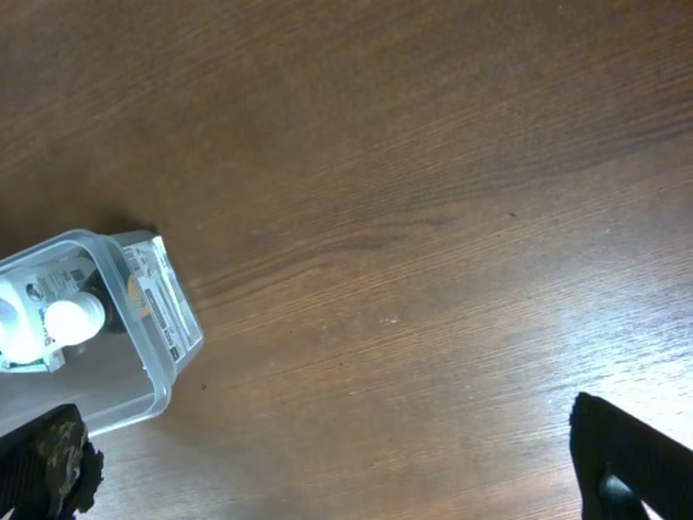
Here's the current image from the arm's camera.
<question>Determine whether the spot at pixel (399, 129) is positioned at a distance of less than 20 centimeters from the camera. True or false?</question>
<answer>false</answer>
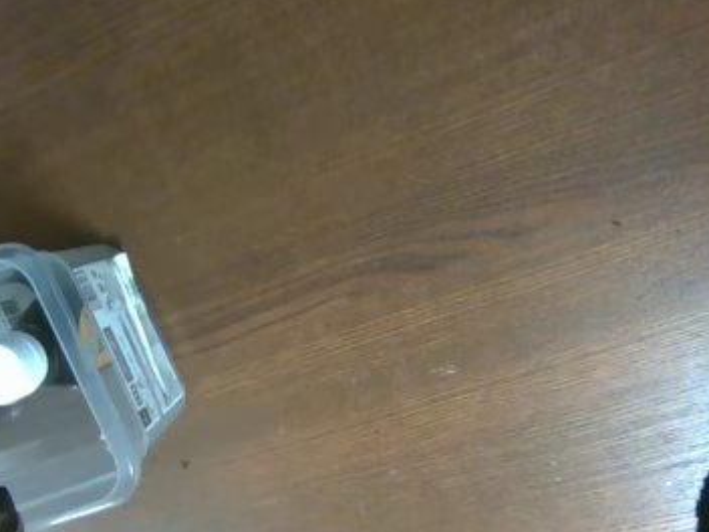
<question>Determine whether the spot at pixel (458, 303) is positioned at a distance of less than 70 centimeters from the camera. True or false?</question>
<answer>true</answer>
